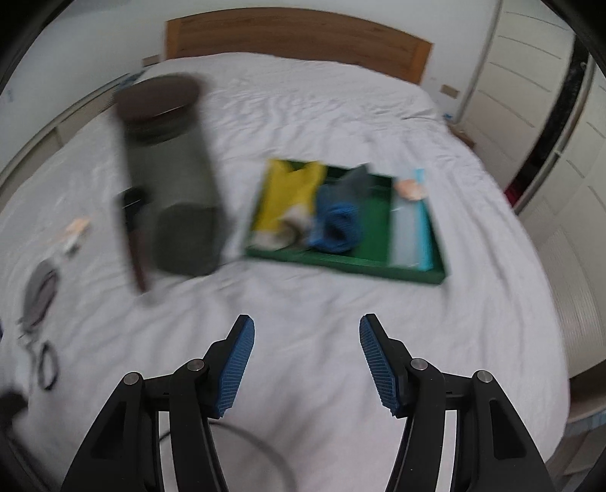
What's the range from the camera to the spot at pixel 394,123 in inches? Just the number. 30.8
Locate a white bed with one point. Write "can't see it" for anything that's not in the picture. 341,379
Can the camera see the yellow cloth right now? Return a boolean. true
